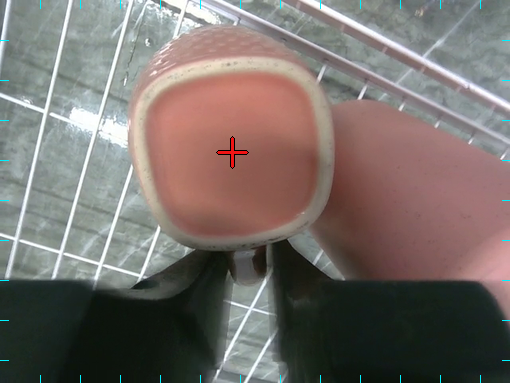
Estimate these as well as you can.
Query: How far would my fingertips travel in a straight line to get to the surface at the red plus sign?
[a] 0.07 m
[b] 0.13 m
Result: a
